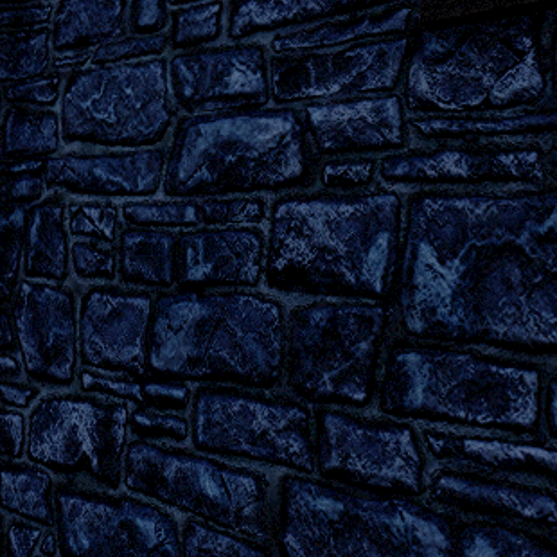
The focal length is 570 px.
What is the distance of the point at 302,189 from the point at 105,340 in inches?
81.3

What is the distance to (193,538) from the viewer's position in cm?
414

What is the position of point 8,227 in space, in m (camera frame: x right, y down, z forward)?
(-2.34, -0.48, 5.42)

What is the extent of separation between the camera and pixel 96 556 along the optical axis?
185 inches

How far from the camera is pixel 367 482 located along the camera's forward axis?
11.1 ft

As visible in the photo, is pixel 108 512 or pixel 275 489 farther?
pixel 108 512

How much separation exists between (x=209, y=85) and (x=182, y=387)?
213 cm

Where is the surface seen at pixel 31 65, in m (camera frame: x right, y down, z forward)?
(-2.14, -1.90, 5.27)

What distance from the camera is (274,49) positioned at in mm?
3750

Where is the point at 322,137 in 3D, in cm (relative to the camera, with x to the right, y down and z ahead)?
(29, -89, 353)

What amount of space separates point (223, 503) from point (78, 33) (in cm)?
387

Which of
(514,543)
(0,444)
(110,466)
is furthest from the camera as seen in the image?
(0,444)

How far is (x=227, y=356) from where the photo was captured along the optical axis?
3976 mm

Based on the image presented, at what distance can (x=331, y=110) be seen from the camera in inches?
138

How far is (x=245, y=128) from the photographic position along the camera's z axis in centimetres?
389

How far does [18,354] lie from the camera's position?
5291mm

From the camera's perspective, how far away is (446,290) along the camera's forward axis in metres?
3.08

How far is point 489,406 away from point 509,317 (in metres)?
0.48

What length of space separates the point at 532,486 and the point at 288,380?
153 cm

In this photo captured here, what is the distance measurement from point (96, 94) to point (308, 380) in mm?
2920

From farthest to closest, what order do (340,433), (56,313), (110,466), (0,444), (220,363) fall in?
(0,444)
(56,313)
(110,466)
(220,363)
(340,433)

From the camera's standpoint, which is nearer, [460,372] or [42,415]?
[460,372]

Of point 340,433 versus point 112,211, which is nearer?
point 340,433
